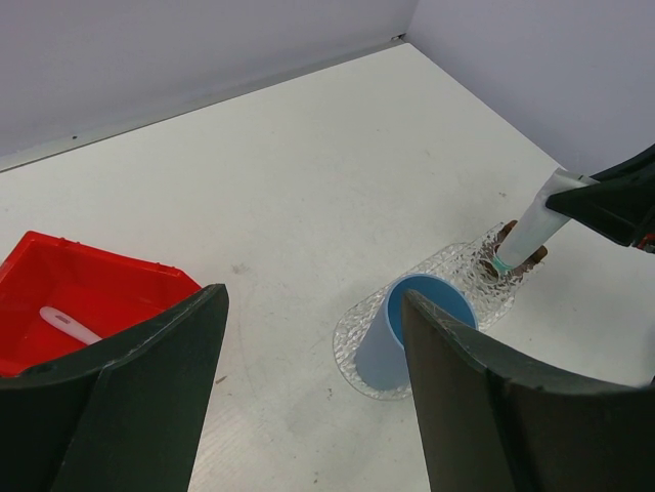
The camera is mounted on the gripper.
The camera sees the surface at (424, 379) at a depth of 11.3 centimeters.
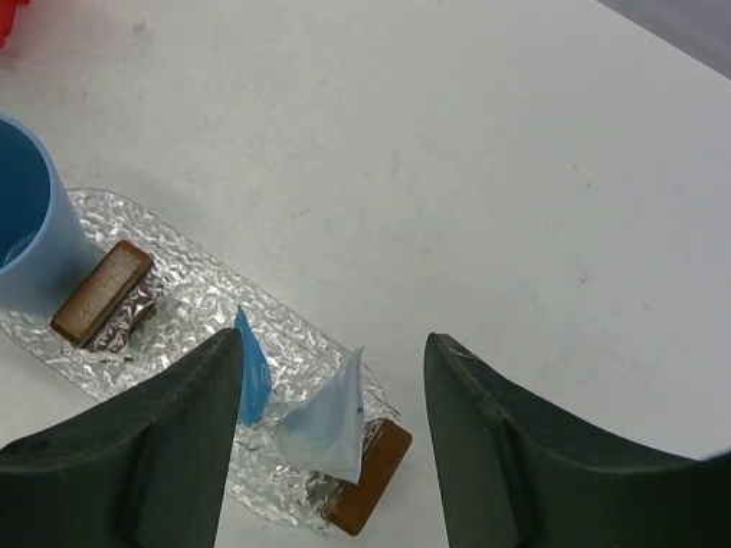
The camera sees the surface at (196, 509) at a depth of 10.1 centimeters.
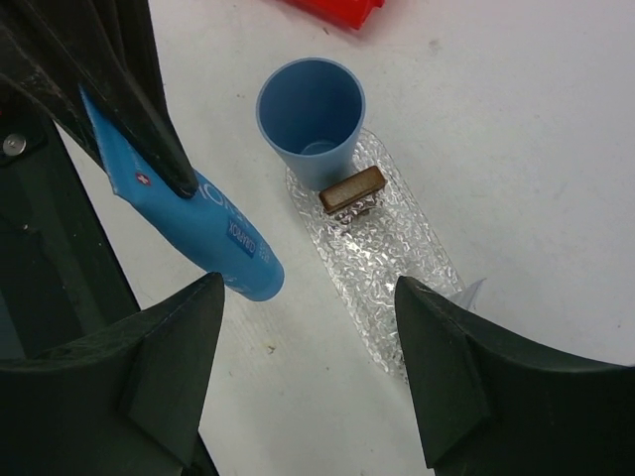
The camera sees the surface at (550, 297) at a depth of 38.6 centimeters.
